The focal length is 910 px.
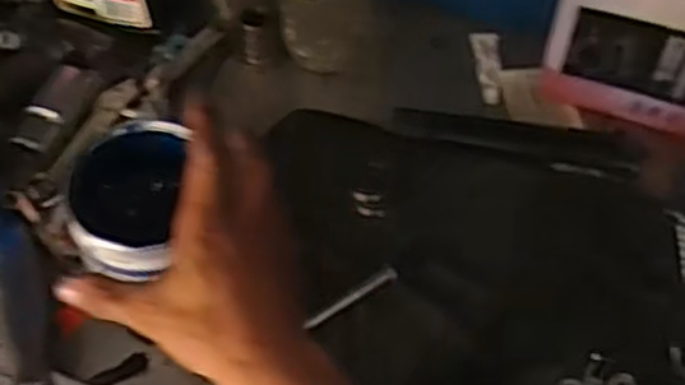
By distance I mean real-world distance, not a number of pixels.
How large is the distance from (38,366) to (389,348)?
22.7 centimetres

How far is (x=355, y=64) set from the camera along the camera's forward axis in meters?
0.752

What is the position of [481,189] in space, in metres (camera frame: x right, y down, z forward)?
(0.103, -0.002, 0.685)

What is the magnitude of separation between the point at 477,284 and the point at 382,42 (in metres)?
0.225

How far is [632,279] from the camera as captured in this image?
0.640m

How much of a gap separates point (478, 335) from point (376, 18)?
0.275m

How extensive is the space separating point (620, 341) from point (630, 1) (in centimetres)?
22.3

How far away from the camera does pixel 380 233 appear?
2.176 ft

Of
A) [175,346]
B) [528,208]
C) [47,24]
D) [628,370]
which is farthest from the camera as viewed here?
[47,24]

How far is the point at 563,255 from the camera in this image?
65.6 centimetres

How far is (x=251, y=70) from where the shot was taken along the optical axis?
775 mm

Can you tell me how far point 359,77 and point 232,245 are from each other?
288mm

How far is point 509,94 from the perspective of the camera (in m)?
0.722

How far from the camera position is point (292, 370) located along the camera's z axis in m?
0.458

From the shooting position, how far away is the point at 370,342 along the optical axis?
0.606 m

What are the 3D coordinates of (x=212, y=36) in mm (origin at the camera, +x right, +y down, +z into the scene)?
(-108, -130, 758)

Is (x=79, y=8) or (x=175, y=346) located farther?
(x=79, y=8)

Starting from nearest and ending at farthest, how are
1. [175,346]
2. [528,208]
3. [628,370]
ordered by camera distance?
[175,346] < [628,370] < [528,208]

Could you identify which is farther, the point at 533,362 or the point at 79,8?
the point at 79,8

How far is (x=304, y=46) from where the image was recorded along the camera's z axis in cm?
72.3

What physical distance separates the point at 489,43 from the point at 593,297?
23.3cm

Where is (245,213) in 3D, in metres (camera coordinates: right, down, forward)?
(-0.056, 0.012, 0.524)

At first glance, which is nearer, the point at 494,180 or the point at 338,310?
the point at 338,310
